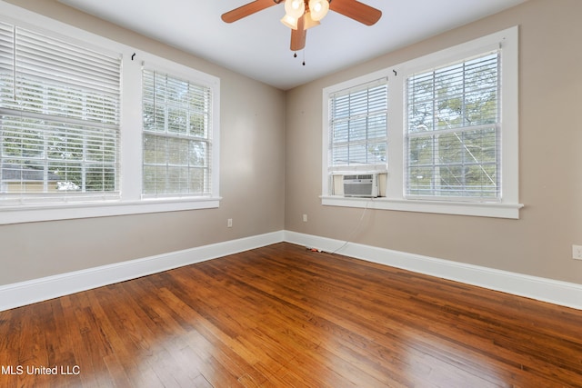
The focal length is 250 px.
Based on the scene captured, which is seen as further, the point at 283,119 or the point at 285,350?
the point at 283,119

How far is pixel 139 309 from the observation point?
2.07 metres

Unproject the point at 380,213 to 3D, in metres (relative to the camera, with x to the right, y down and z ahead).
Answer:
(1.15, 0.26, 3.27)

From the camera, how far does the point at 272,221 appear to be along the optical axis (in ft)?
14.0

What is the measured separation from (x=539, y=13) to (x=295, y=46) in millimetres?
2179

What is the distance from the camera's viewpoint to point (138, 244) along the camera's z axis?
2801 millimetres

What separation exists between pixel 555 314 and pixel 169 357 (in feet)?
9.25

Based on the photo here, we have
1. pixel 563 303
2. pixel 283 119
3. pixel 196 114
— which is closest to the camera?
pixel 563 303

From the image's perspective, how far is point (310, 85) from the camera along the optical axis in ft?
13.2

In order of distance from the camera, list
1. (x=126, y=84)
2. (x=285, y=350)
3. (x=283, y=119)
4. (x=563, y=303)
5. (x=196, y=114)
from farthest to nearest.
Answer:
(x=283, y=119) > (x=196, y=114) > (x=126, y=84) > (x=563, y=303) > (x=285, y=350)

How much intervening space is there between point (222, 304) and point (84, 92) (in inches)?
94.1

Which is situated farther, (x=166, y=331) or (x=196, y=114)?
(x=196, y=114)

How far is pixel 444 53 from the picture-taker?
2711mm

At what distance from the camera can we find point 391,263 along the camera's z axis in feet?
10.3

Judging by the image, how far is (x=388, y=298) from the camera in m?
2.28

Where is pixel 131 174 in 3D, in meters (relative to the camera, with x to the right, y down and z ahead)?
(-1.71, -0.20, 2.72)

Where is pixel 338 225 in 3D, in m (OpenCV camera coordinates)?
(0.70, 0.46, 3.71)

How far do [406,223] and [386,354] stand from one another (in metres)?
1.83

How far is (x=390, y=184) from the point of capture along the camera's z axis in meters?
3.15

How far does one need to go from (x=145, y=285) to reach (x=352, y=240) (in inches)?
99.9

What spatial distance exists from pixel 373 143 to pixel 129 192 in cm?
293

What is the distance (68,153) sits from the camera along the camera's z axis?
2.37 meters

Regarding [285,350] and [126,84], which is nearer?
[285,350]
